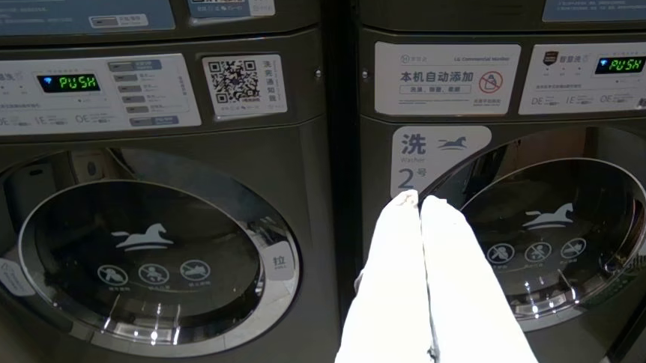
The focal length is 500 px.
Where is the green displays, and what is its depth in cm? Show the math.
Location: (68, 83)
Edge pixels: (40, 84), (97, 82)
Apparent size = √((97 - 40)² + (84 - 82)²) = 57 px
Physical size ≈ 7.2 cm
Depth = focal length · physical size / apparent size = 500 · 7.2 / 57 = 63.2 cm
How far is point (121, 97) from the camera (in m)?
0.645
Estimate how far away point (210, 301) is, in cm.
99.3
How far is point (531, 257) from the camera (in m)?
0.979
